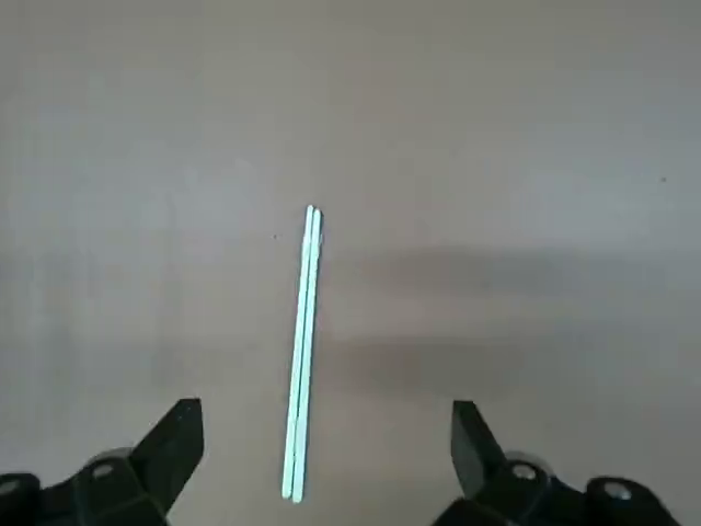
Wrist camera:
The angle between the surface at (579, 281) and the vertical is 90°.
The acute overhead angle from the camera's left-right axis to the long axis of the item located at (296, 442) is 85°.
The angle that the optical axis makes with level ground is 86°.
